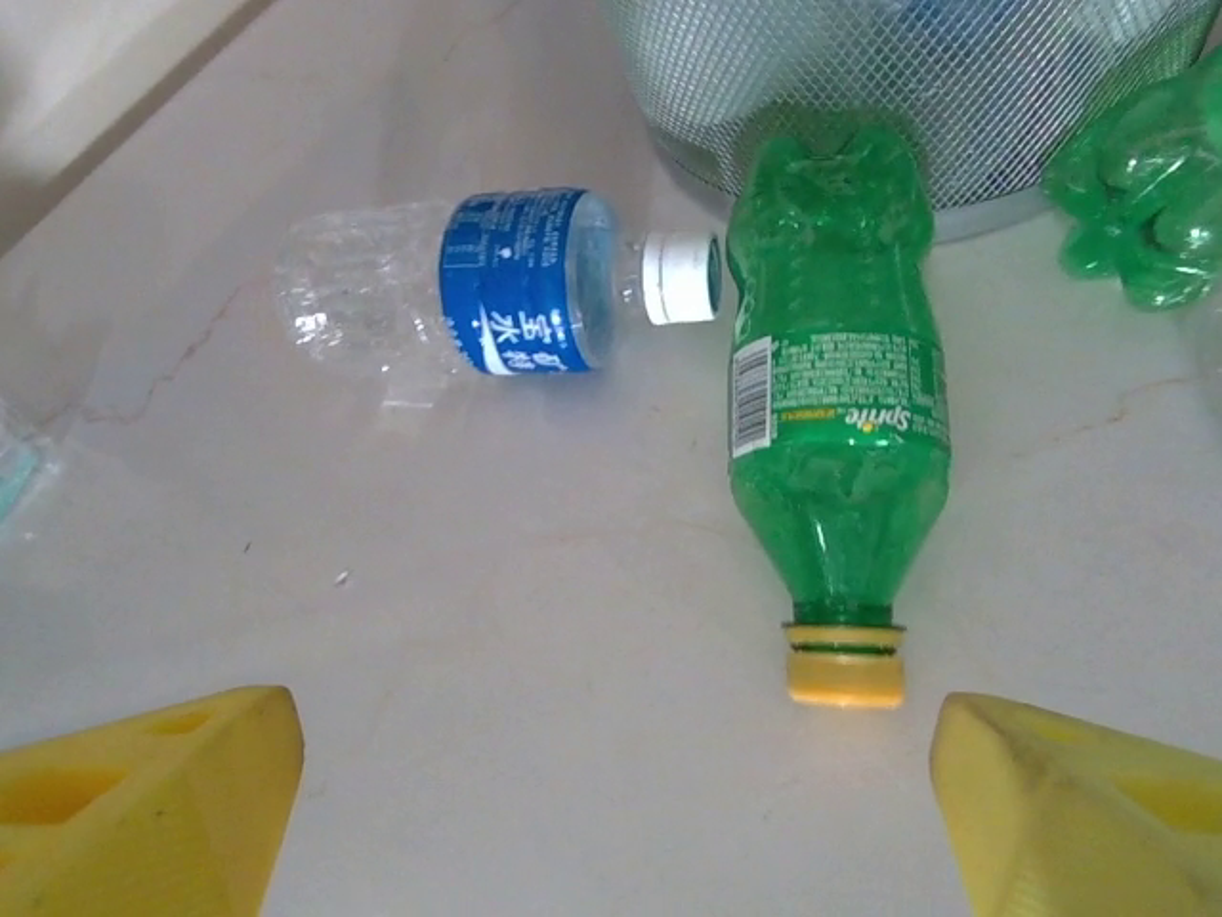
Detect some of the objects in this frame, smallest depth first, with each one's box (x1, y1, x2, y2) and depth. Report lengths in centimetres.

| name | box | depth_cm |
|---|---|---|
| green Sprite bottle | [727, 126, 951, 707] | 18.7 |
| green Sprite bottle | [1043, 50, 1222, 311] | 20.2 |
| metal mesh basket | [601, 0, 1222, 237] | 21.2 |
| clear plastic water bottle | [275, 189, 722, 407] | 25.5 |

